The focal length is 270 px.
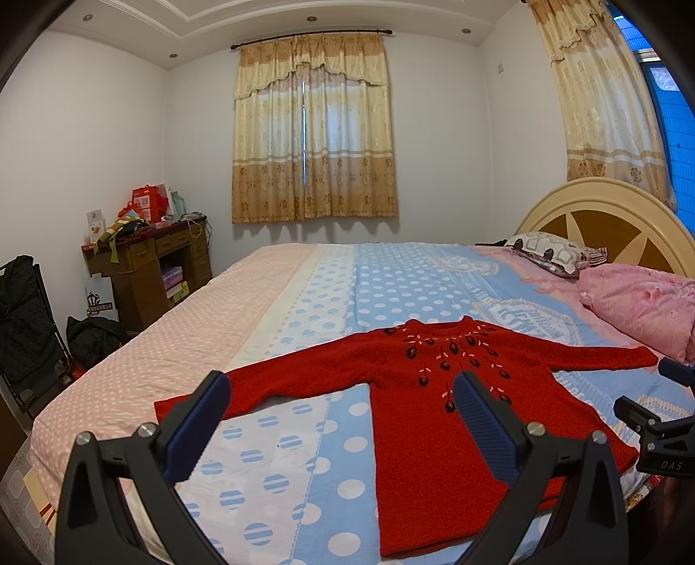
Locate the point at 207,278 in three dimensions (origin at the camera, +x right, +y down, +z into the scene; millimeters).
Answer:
(-1319, -182, 2431)

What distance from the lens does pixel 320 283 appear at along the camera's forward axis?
92.9 centimetres

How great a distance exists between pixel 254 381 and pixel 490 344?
49.5 cm

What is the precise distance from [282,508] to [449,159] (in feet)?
8.602

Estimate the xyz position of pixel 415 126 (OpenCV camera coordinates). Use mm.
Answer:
(695, -1546, 1991)

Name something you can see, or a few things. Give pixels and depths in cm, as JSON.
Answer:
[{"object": "cluttered wooden desk", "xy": [148, 265], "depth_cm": 152.2}, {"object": "small red knitted sweater", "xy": [439, 417], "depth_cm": 34.3}]

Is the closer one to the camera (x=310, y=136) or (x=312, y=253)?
(x=312, y=253)

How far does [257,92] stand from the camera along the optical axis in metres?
1.875

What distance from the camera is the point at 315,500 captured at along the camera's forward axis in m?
0.233

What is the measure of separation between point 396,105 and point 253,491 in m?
2.668

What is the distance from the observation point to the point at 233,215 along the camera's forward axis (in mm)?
2297

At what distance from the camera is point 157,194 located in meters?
1.884

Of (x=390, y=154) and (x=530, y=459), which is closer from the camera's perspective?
(x=530, y=459)

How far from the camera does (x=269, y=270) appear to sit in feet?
3.611

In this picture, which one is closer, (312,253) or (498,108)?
(312,253)

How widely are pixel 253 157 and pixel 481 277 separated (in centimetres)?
215.9

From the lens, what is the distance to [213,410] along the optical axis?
8.8 cm

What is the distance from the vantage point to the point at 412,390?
41.0 cm
